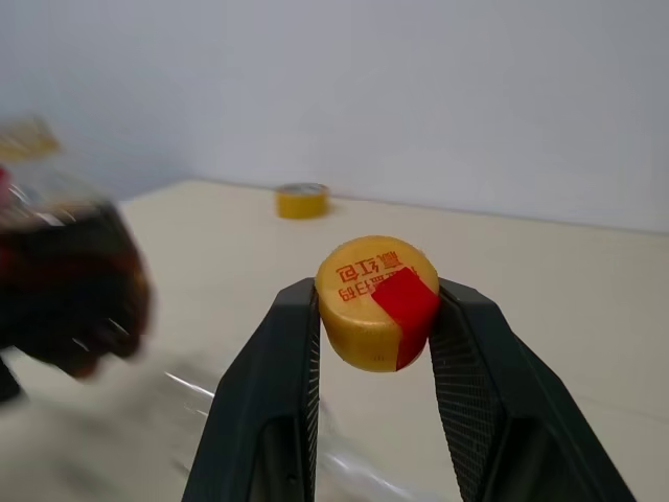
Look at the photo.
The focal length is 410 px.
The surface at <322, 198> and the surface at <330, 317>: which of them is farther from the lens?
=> surface at <322, 198>
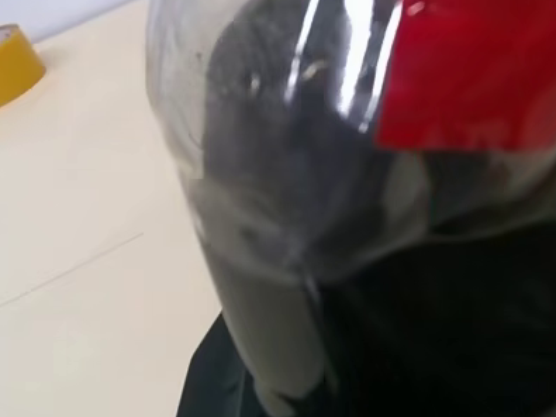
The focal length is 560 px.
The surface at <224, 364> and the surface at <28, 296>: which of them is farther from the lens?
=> surface at <28, 296>
